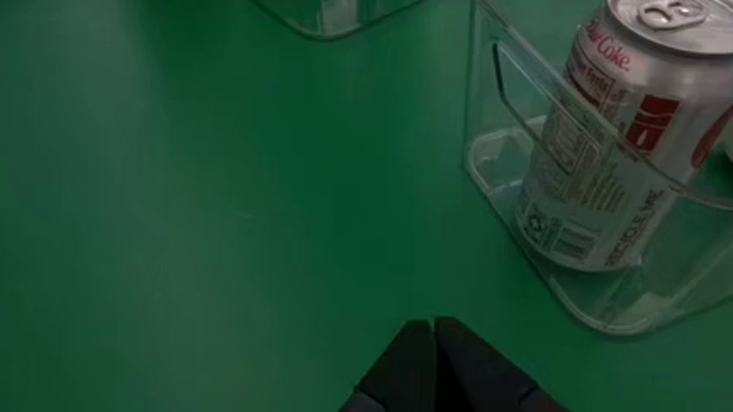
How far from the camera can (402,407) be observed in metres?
0.067

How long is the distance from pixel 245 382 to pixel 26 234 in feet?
0.493

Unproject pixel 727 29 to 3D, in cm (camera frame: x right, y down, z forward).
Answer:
(12.9, -6.3, 20.1)

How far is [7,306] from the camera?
0.259m

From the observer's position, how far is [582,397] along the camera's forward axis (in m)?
0.234

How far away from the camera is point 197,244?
0.286 meters

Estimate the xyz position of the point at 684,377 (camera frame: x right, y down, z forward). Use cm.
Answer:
(14.3, 7.7, 24.1)

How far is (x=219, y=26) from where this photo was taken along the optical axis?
42.1 centimetres

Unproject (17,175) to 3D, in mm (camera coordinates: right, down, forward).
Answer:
(-201, -17, 317)

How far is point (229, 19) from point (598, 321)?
1.097 feet

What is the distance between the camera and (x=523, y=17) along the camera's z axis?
17.03 inches

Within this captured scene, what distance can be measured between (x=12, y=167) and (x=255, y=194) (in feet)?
0.478

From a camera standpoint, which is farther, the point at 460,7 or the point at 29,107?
the point at 460,7

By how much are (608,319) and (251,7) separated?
341mm

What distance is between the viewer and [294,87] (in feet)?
1.225

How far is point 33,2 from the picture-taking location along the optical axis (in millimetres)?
440

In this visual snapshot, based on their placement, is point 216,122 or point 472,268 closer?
point 472,268

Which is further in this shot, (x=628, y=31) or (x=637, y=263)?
(x=637, y=263)

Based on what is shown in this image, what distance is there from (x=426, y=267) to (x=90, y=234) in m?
0.177

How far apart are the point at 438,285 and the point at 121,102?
9.42 inches

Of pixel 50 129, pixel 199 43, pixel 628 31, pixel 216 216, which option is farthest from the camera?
pixel 199 43

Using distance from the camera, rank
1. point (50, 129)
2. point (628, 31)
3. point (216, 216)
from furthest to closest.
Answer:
point (50, 129)
point (216, 216)
point (628, 31)

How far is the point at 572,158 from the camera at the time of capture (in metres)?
0.228
